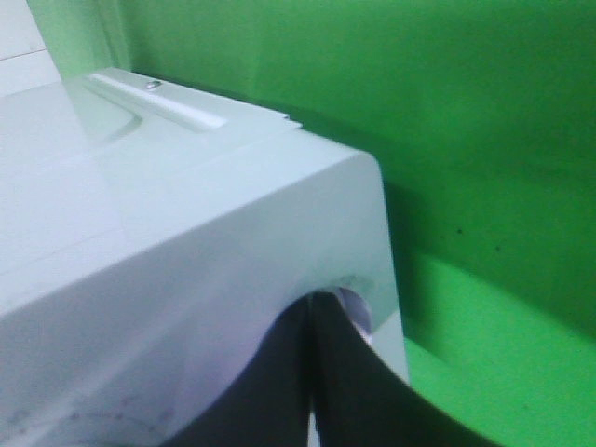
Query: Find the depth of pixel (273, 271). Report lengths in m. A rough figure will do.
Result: About 0.10 m.
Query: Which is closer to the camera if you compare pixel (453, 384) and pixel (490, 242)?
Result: Pixel (490, 242), I think.
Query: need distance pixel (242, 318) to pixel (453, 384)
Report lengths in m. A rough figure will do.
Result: Around 0.09 m.
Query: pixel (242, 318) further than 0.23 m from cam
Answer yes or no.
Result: no
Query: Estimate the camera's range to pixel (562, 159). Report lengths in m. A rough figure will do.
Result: Depth: 0.09 m.
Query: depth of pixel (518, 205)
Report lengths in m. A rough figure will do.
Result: Its depth is about 0.10 m.
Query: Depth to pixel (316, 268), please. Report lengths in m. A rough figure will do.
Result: Roughly 0.11 m.
